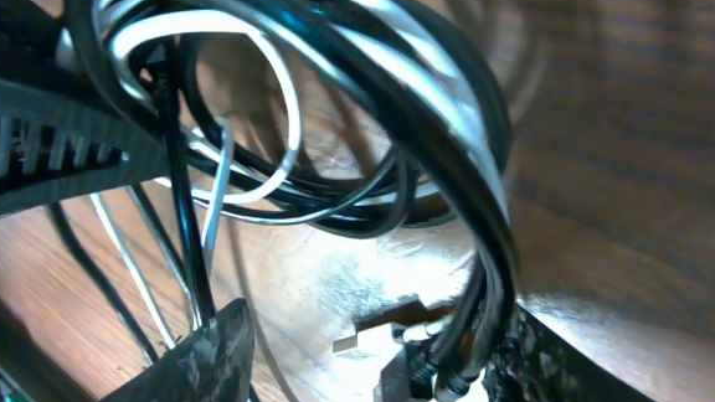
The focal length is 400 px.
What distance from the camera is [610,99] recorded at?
0.085 metres

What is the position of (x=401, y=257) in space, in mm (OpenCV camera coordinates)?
(13, 17, 119)

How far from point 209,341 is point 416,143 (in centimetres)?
5.3

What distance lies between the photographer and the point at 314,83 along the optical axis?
120mm

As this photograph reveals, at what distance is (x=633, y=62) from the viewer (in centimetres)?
8.2

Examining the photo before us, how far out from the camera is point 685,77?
0.078 m

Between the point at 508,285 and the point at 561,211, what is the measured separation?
1.19 inches

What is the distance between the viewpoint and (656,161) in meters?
0.084

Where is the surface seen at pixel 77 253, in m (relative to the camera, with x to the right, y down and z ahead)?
(-0.155, 0.029, 0.221)

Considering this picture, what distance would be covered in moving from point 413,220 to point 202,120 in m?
0.066

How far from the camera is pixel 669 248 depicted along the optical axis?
8.6 cm

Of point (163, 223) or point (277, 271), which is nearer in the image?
point (277, 271)

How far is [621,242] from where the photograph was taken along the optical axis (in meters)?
0.090

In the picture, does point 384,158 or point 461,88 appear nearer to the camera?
point 461,88

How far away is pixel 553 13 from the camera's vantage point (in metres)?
0.087

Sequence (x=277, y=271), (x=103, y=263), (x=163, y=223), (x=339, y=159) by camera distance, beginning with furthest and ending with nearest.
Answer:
(x=103, y=263), (x=163, y=223), (x=277, y=271), (x=339, y=159)

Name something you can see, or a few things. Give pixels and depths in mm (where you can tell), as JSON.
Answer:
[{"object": "plug", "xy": [377, 335], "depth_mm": 129}, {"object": "cables", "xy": [371, 96]}]
